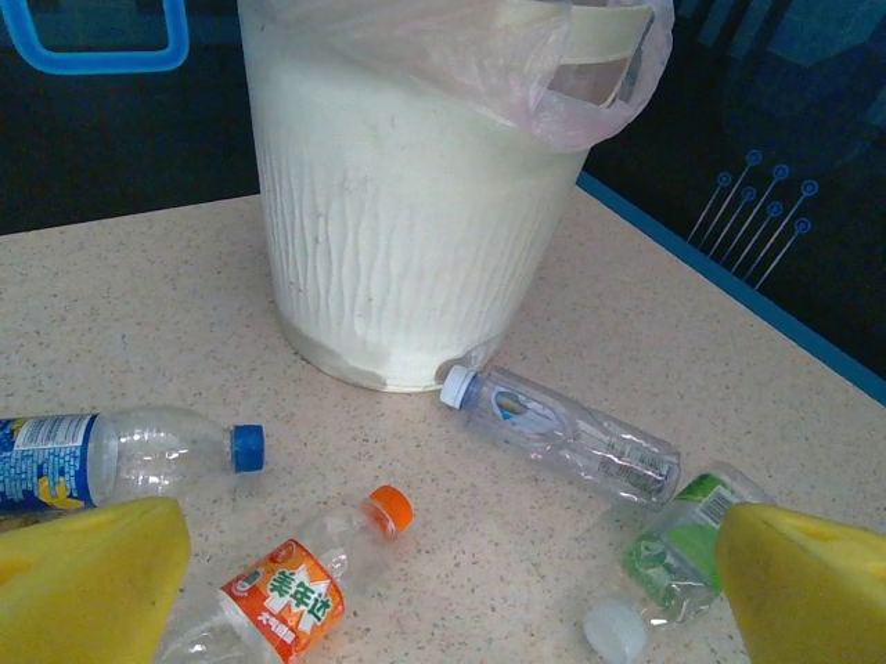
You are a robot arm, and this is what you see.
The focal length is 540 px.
Q: Shove the orange-labelled bottle at (283, 602) away from the thin plastic liner at (582, 83): does it go right or left in this picture?
A: Left.
Q: If only the left half of the picture were blacked out, would the thin plastic liner at (582, 83) be mostly blacked out too?
A: No.
Q: If you had to point to where the orange-labelled bottle at (283, 602) isn't, would you point right or left of centre?
A: Right.
